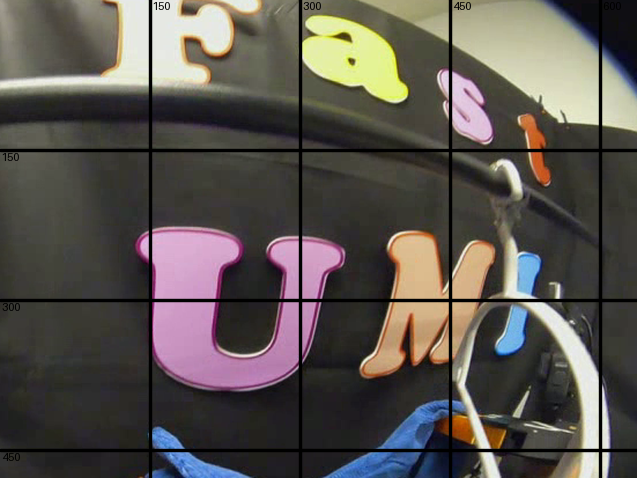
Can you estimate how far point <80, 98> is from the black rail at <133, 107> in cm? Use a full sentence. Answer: A straight line from the black rail at <133, 107> to point <80, 98> would be 1.6 cm long.
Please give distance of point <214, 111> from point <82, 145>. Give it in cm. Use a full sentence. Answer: Point <214, 111> and point <82, 145> sit about 44.4 cm from each other.
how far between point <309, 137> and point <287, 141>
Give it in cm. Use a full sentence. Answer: The straight-line distance between point <309, 137> and point <287, 141> is 45.4 cm.
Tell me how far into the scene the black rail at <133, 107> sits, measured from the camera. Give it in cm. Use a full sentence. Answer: The z-distance from the camera to the black rail at <133, 107> is 9.5 cm.
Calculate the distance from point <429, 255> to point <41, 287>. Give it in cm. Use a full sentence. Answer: A string stretched from point <429, 255> to point <41, 287> would measure 63.7 cm.
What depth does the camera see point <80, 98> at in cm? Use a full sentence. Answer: The estimated depth of point <80, 98> from the camera is 8.4 cm.
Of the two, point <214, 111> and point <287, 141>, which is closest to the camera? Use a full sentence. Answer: Of point <214, 111> and point <287, 141>, the shallower in depth is point <214, 111>.
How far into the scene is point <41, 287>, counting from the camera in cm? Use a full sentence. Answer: The z-distance from the camera to point <41, 287> is 38.2 cm.
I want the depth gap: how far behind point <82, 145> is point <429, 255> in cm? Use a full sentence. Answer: The distance from the camera to point <429, 255> minus the distance to point <82, 145> comes out to 23.3 cm.
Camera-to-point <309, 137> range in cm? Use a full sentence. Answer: The distance between the lens and point <309, 137> is 13.4 cm.
